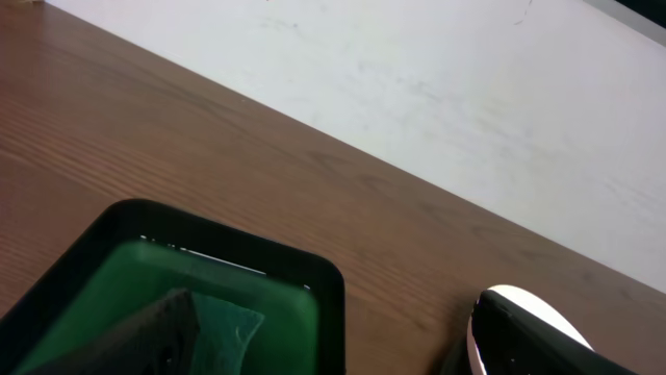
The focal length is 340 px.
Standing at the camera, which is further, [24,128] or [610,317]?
[610,317]

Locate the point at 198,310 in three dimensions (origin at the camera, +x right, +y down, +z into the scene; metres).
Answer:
(-0.097, 0.087, 0.237)

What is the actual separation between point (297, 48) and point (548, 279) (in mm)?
527

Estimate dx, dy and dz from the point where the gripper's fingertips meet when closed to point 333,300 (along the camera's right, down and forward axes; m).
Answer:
(-0.001, 0.057, 0.179)

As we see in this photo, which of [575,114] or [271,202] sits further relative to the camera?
[575,114]

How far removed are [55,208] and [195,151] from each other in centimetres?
15.5

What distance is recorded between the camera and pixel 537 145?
0.560 metres

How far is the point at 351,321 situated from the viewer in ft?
0.979

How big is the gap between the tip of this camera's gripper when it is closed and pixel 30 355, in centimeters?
19.4

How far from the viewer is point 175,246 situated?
0.894 ft

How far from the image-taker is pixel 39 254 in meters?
0.229

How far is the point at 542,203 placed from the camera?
0.612m

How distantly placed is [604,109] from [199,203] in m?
0.607

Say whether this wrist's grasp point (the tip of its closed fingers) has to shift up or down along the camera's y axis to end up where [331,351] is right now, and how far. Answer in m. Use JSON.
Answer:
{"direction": "down", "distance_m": 0.086}

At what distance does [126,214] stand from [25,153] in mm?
133

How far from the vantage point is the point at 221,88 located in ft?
1.802

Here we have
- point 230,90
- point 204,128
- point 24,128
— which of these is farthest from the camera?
point 230,90

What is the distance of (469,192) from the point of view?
612mm

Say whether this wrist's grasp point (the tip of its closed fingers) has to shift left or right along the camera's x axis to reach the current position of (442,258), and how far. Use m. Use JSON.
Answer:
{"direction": "right", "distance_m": 0.140}

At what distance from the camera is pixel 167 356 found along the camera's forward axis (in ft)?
0.268

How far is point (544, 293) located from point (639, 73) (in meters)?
0.358

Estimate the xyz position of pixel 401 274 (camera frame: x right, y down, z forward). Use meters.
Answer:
(0.073, 0.097, 0.379)

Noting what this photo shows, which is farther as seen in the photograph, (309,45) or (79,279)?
(309,45)

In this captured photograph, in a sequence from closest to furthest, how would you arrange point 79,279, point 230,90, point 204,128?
point 79,279, point 204,128, point 230,90

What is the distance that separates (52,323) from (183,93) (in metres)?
0.368

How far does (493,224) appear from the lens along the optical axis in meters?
0.591

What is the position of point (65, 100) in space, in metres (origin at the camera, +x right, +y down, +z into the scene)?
(-0.295, -0.096, 0.364)
